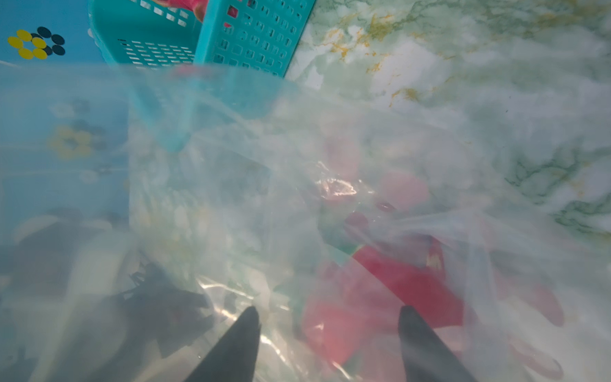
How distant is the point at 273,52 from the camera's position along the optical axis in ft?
0.709

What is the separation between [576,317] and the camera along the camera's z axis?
127 millimetres

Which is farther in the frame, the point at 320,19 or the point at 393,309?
the point at 320,19

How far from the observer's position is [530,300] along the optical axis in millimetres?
139

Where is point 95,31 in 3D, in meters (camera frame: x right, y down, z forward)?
(-0.238, -0.170, 0.280)

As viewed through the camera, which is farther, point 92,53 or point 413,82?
point 92,53

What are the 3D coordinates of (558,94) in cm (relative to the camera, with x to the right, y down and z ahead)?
(15.0, -5.3, 12.4)

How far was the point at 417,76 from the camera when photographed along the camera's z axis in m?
0.170

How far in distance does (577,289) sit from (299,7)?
0.280m

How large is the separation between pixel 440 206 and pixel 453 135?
4.9cm

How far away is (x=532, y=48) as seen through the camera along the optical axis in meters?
0.129

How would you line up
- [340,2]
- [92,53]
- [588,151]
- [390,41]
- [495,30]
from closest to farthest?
[588,151] < [495,30] < [390,41] < [340,2] < [92,53]

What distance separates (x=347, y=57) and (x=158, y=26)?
0.935 feet

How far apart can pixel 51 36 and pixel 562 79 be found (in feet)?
2.518

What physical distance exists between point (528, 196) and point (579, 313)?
7.0 cm

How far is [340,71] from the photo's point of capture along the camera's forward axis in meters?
0.208

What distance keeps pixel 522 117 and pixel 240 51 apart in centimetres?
20.7

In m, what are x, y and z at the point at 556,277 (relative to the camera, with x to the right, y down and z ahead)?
(0.156, 0.050, 0.131)

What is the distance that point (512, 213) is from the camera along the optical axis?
142 mm

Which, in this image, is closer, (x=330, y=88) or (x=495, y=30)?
(x=495, y=30)

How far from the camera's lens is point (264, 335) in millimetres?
171

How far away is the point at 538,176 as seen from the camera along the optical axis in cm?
13.2

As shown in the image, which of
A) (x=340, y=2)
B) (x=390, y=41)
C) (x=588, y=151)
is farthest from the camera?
(x=340, y=2)
